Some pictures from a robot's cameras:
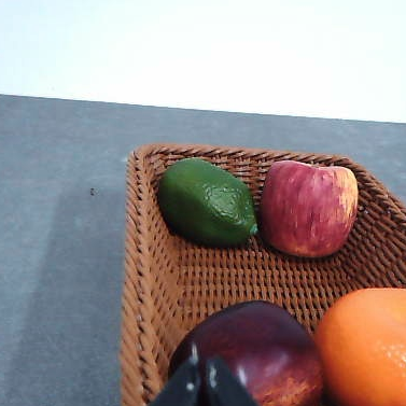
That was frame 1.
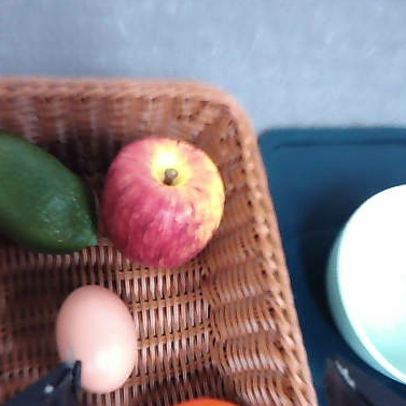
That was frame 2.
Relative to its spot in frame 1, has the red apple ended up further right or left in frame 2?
Left.
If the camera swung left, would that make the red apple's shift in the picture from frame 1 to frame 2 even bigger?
No.
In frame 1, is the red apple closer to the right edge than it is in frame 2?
Yes.
